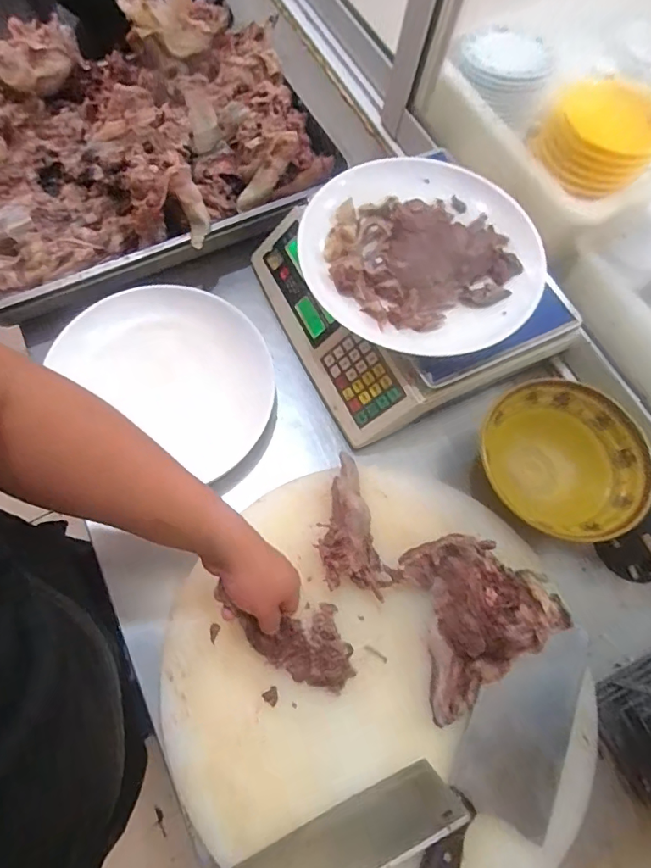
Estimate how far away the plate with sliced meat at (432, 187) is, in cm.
60.3
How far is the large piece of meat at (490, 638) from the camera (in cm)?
49.4
